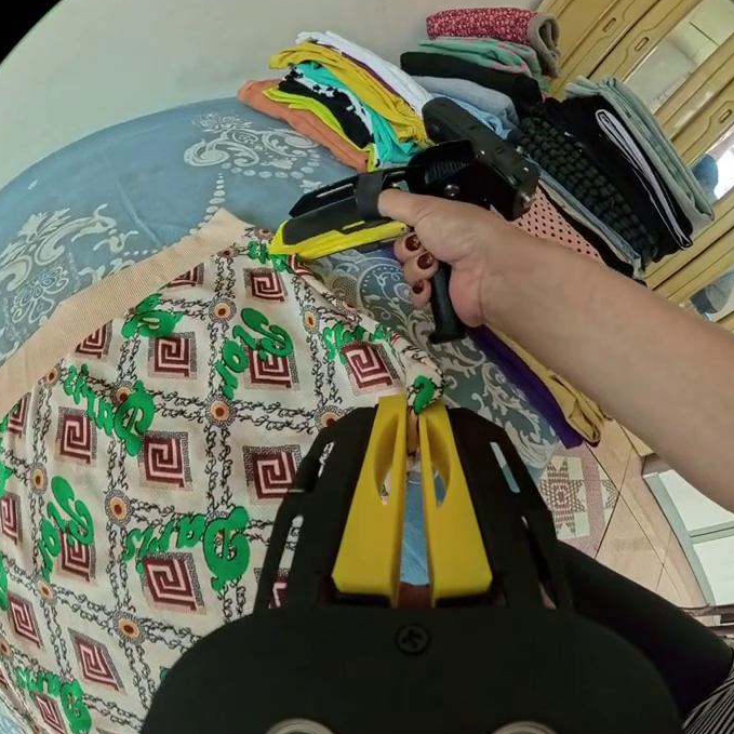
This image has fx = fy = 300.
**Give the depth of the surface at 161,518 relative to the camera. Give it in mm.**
Close to 176 millimetres.

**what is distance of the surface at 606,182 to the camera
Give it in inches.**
Its depth is about 17.6 inches.

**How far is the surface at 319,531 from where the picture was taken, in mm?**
About 68 millimetres from the camera.

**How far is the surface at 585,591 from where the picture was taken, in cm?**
Its depth is about 17.2 centimetres.

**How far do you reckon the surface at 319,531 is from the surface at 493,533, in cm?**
That's roughly 4.4 centimetres.

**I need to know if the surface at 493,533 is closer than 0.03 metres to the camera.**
no

